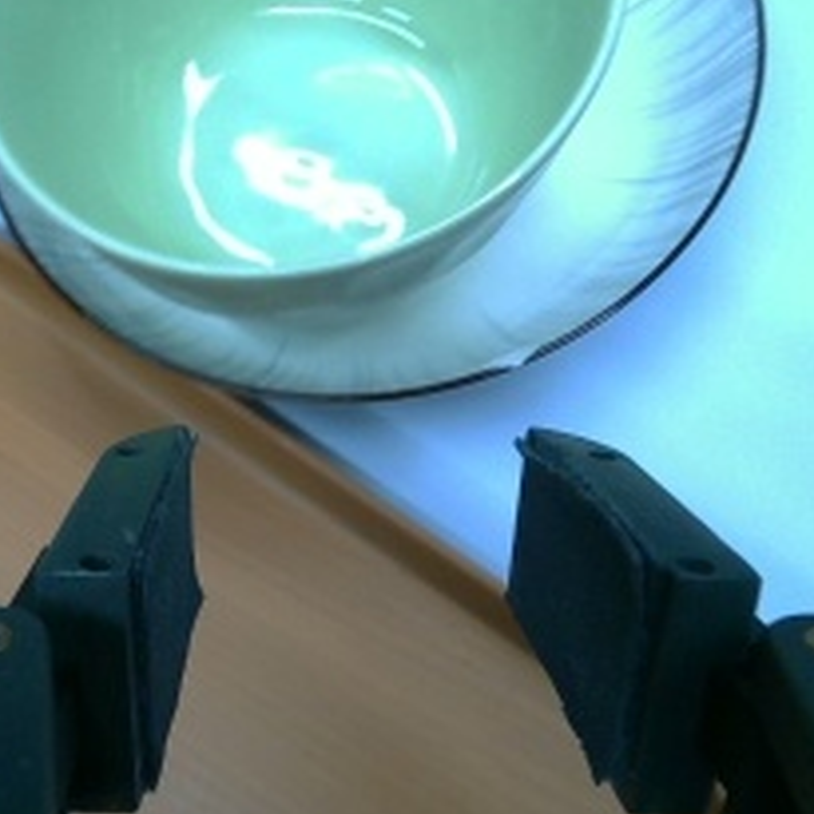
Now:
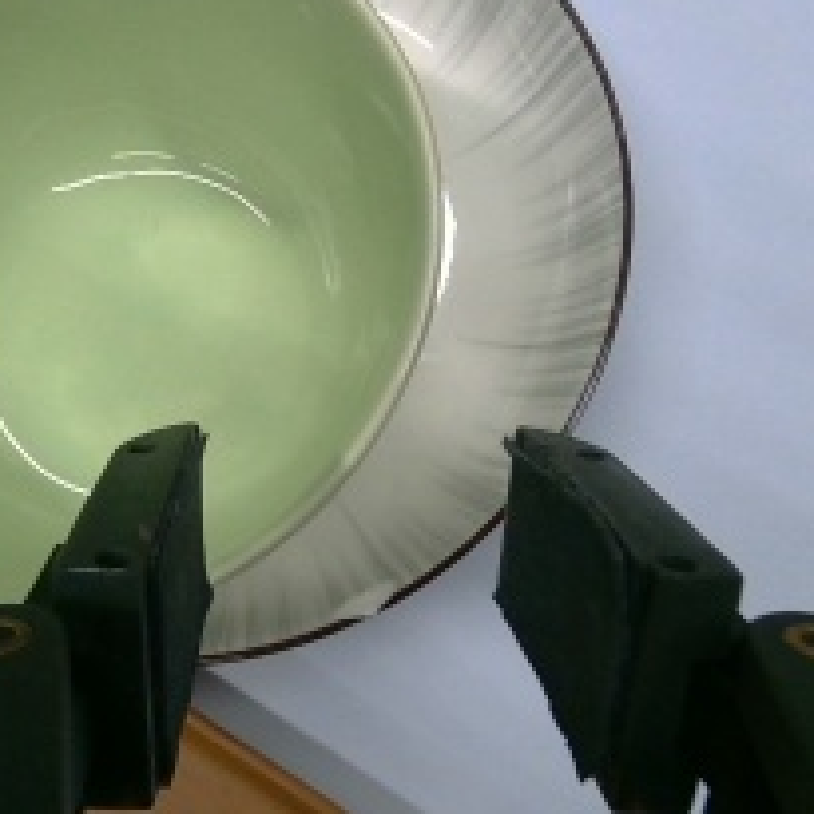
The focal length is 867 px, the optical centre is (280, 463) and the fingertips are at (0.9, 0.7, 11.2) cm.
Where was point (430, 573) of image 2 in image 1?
[562, 340]
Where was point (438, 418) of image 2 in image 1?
[562, 232]
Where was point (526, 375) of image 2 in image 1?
[648, 199]
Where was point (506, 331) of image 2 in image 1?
[631, 169]
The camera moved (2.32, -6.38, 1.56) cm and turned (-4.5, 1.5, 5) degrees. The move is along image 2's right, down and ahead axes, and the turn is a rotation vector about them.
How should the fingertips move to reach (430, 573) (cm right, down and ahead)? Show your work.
Match in image 1: (562, 340)
Lens distortion: small
Without the rotation = (562, 340) rotated by (4.5, -1.5, -5) degrees = (526, 247)
Shift in y = 247 − 573 = -326 px
Pixels from centre = 247 − 463 = -216 px
Depth = (focal length × move down − pixels from centre × move ahead) / shift = (867 × (-6.38) − (-216) × 1.56) / (-326) = (-5531.46 − (-336.96)) / (-326) = -5194.5 / (-326) = 15.9 cm
Right of the camera = (x − centre x) × depth / focal length = (430 − 280) × 15.9 / 867 = 2.8 cm
Down from the camera = (y − centre y) × depth / focal length = (573 − 463) × 15.9 / 867 = 2.0 cm
From the fingertips = (right, down, depth) − fingertips = (2.8, 2.0, 15.9) − (0.9, 0.7, 11.2) = (1.9, 1.3, 4.7) cm
Between the fingers? no
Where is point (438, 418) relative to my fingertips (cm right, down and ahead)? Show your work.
Match in image 1: (562, 232)
Lens distortion: small
Without the rotation = (562, 232) rotated by (4.5, -1.5, -5) degrees = (519, 136)
Shift in y = 136 − 418 = -282 px
Pixels from centre = 136 − 463 = -327 px
Depth = (focal length × move down − pixels from centre × move ahead) / shift = (867 × (-6.38) − (-327) × 1.56) / (-282) = (-5531.46 − (-510.12)) / (-282) = -5021.34 / (-282) = 17.8 cm
Right of the camera = (x − centre x) × depth / focal length = (438 − 280) × 17.8 / 867 = 3.2 cm
Down from the camera = (y − centre y) × depth / focal length = (418 − 463) × 17.8 / 867 = -0.9 cm
From the fingertips = (right, down, depth) − fingertips = (3.2, -0.9, 17.8) − (0.9, 0.7, 11.2) = (2.3, -1.6, 6.6) cm
Between the fingers? no
